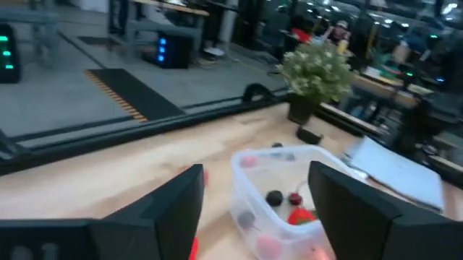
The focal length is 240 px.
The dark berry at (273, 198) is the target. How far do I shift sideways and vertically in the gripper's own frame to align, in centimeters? To line the gripper up with the dark berry at (273, 198) in its own frame, it should move 4.6 cm to the right and 14.9 cm down.
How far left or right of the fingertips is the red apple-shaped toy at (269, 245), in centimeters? For the red apple-shaped toy at (269, 245): 2.6 cm to the right.
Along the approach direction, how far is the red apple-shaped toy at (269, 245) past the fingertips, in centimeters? That'd be 8.8 cm.
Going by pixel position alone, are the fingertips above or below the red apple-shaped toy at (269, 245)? In the camera image, the fingertips are above the red apple-shaped toy at (269, 245).
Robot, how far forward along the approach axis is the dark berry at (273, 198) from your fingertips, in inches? Looks like 7.4 in.
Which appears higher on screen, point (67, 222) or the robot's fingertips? The robot's fingertips are higher in the shot.
